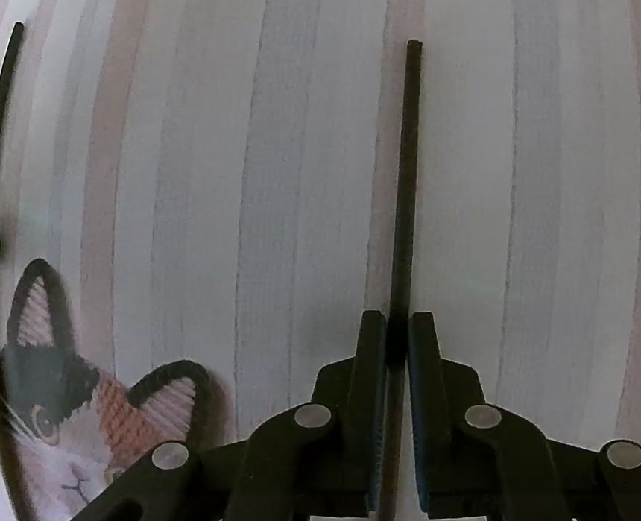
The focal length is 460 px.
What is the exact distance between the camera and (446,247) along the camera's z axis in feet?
0.402

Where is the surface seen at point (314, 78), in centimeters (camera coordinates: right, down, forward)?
(-0.3, -5.1, 12.3)

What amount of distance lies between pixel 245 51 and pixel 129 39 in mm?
44

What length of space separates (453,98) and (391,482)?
0.114 meters

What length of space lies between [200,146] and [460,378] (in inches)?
3.71

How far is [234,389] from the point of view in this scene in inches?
5.37

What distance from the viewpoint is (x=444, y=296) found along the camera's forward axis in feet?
0.406

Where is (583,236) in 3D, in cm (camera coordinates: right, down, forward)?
(7.4, -0.5, 11.5)

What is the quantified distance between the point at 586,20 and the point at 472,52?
4.0 centimetres

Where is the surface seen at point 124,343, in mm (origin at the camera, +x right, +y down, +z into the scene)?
(-65, 28, 141)

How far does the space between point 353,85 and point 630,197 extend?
0.287 ft

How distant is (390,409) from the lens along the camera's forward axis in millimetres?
125

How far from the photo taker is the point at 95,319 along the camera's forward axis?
142 mm

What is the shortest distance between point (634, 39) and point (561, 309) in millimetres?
88

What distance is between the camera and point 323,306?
129mm

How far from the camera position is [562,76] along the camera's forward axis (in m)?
0.112

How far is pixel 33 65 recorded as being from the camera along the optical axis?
0.137 m

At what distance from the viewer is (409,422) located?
0.410ft
